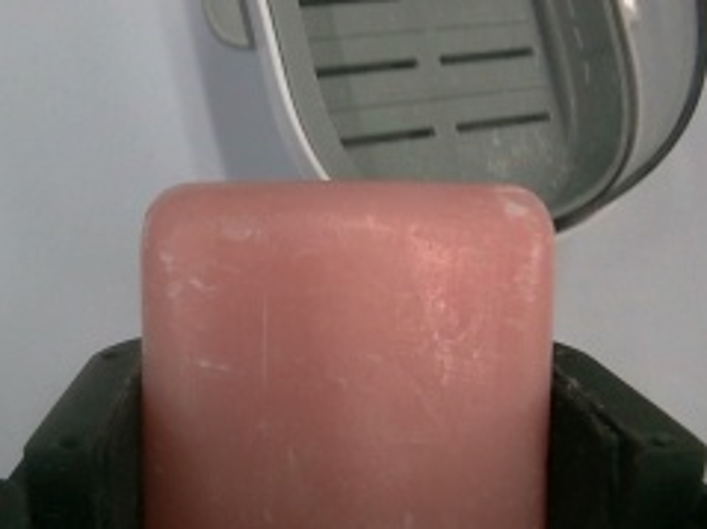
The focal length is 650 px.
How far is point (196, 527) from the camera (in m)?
0.080
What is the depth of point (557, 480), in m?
0.083
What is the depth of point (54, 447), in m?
0.068
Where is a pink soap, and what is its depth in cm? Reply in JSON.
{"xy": [347, 297], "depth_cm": 7.7}
